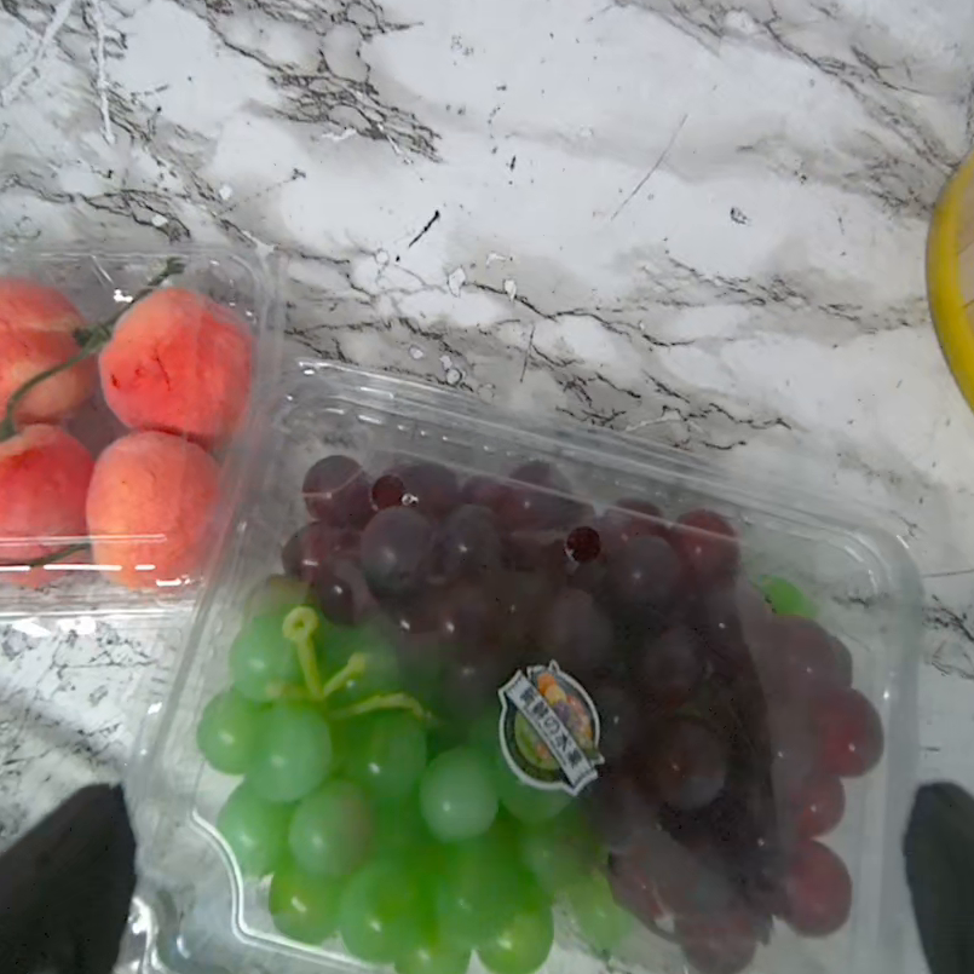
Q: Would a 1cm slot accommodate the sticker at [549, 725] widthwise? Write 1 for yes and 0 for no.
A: 0
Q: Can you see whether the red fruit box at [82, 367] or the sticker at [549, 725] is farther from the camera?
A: the red fruit box
